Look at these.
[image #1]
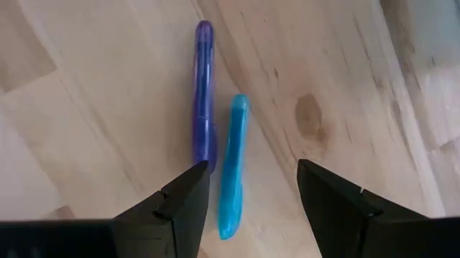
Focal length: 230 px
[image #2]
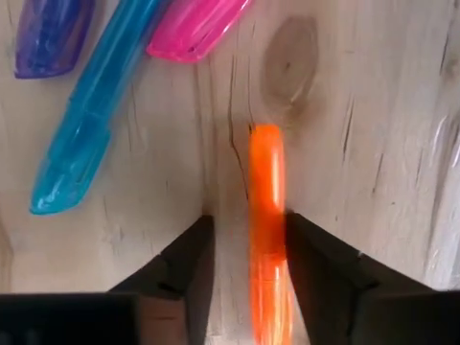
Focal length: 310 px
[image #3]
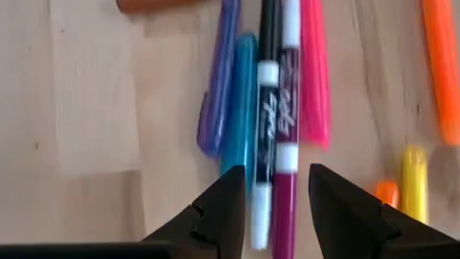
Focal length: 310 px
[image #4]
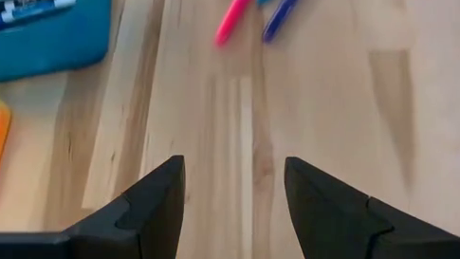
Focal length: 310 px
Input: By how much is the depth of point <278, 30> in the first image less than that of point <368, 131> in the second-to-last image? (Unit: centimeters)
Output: 2.1
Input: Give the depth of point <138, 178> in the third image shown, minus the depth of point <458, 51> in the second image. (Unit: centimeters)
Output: 9.1
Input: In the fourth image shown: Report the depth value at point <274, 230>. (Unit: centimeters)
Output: 21.5
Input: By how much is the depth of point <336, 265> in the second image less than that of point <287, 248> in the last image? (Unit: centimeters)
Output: 14.2
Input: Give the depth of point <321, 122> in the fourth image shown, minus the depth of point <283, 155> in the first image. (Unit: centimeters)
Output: 9.2
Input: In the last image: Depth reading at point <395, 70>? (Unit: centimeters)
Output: 24.9
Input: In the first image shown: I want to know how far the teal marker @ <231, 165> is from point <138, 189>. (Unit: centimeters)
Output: 5.9
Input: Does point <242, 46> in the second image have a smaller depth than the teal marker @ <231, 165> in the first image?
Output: yes
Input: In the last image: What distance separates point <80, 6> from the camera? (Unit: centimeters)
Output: 23.8
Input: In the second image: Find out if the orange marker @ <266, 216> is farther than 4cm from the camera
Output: yes
